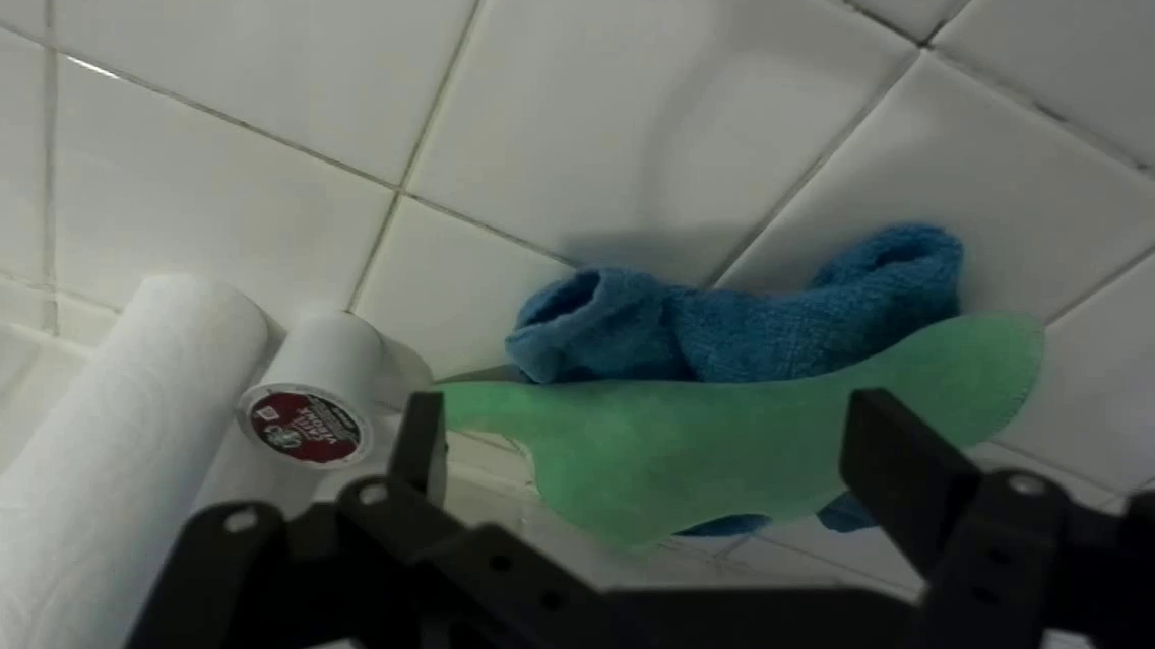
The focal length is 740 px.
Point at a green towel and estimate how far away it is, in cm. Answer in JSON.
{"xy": [664, 455], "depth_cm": 23.9}
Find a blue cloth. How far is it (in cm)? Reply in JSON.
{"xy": [611, 323], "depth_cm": 24.3}
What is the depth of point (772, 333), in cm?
23.3
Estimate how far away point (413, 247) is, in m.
0.26
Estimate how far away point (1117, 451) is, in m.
0.29
